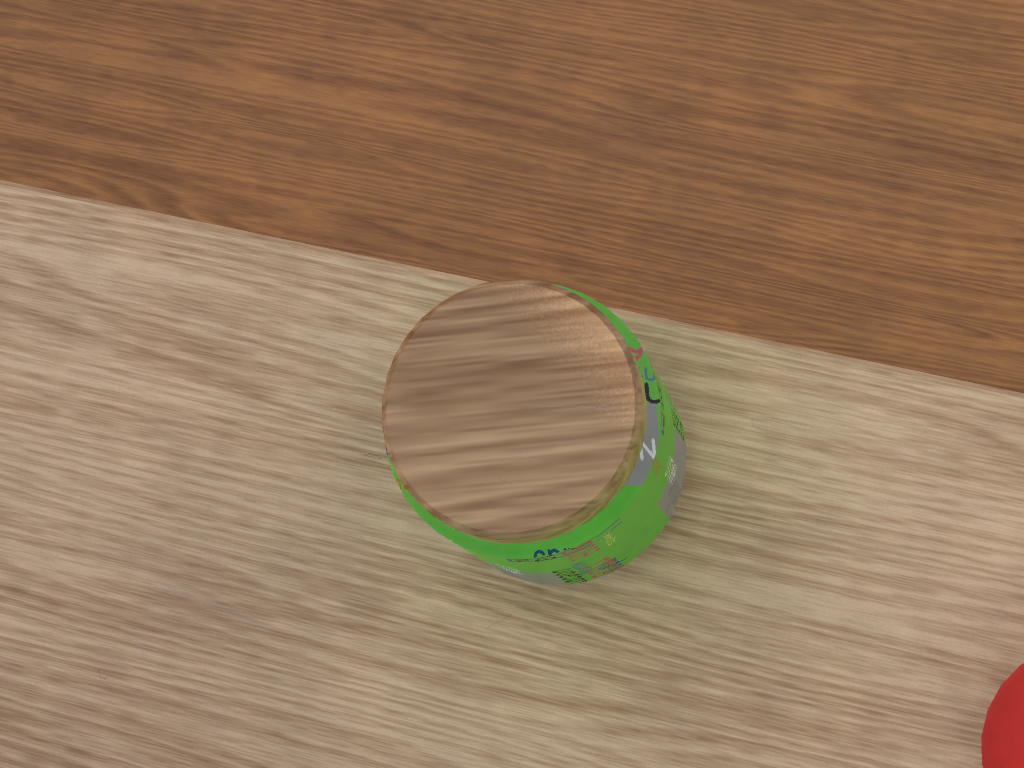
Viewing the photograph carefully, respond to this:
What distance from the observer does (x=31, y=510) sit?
2.774ft

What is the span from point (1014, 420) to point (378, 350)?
22.0 cm

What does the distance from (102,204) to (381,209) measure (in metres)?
0.702

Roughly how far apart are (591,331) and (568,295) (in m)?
0.013

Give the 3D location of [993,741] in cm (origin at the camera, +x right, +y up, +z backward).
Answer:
(14.8, -11.0, -73.0)

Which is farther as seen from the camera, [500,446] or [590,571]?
[590,571]

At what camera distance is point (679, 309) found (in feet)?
4.967

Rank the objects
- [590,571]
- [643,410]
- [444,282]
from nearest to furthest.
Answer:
[643,410] < [590,571] < [444,282]

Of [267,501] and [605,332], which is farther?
[267,501]

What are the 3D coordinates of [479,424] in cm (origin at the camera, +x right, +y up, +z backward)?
(-1.0, -1.2, -71.6)

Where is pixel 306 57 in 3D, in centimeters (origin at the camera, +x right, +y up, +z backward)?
(-13.8, 21.9, -159.0)

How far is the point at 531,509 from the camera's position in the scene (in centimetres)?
70.8

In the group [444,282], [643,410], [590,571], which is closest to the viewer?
[643,410]

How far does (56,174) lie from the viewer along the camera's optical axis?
1605 millimetres

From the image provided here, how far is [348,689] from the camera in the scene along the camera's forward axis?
2.670ft

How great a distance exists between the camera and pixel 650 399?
726 millimetres

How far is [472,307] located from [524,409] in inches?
1.41

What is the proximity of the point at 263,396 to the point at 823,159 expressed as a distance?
0.751m

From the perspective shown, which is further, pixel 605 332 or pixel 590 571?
pixel 590 571

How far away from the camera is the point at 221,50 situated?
5.254 feet

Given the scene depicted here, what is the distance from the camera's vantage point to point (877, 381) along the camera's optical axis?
0.802 metres

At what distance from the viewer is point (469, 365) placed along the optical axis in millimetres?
720

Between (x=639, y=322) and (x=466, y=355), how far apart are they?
0.381 feet
